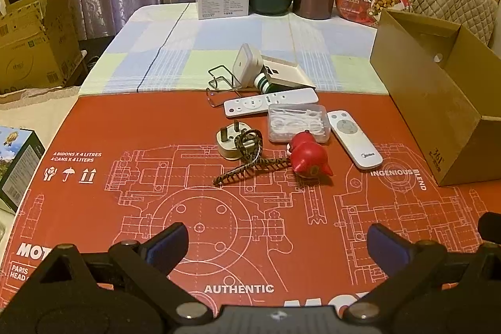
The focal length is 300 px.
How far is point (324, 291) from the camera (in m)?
0.275
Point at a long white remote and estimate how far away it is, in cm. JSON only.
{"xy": [348, 132], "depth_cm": 41.6}
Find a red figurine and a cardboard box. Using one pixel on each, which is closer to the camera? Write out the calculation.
Red figurine: pixel (308, 157), depth ≈ 34.5 cm
Cardboard box: pixel (477, 123), depth ≈ 29.0 cm
Depths: 29.0 < 34.5
Answer: cardboard box
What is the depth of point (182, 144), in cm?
39.5
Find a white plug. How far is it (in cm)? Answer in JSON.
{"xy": [225, 137], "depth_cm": 37.2}
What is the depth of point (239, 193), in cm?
35.0
